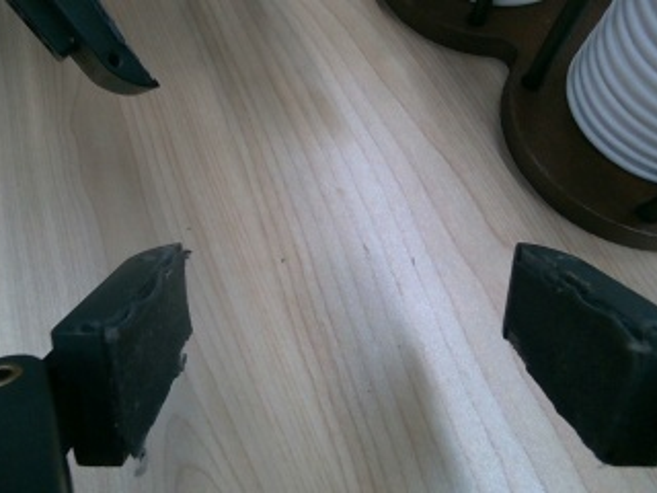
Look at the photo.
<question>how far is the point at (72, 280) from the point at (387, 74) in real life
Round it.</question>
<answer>15cm</answer>
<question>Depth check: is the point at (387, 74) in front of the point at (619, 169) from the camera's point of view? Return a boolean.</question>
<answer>false</answer>
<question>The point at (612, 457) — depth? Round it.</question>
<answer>7cm</answer>
